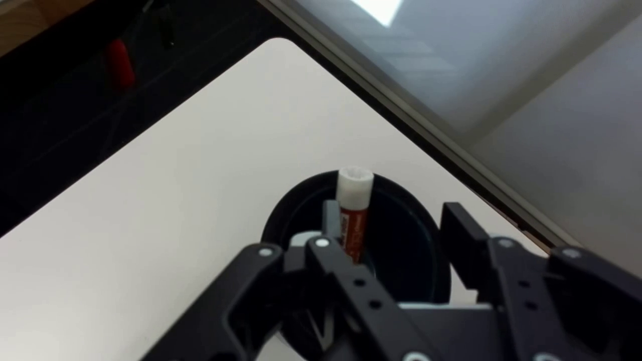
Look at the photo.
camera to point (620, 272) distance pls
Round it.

It's 11 centimetres away.

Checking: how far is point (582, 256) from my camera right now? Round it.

12 centimetres.

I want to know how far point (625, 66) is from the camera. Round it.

79 centimetres, roughly.

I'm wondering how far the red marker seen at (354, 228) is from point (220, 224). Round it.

Close to 12 centimetres.

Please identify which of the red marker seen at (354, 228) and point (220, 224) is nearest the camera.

The red marker seen at (354, 228) sits closer.

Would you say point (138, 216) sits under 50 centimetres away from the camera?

Yes

